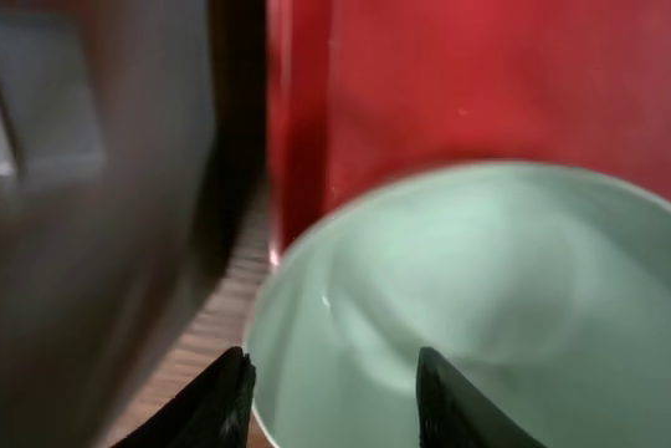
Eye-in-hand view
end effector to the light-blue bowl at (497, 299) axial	1.8 in
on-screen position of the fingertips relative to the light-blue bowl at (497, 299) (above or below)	Below
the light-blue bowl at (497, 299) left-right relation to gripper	Right
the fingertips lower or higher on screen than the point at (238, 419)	Higher
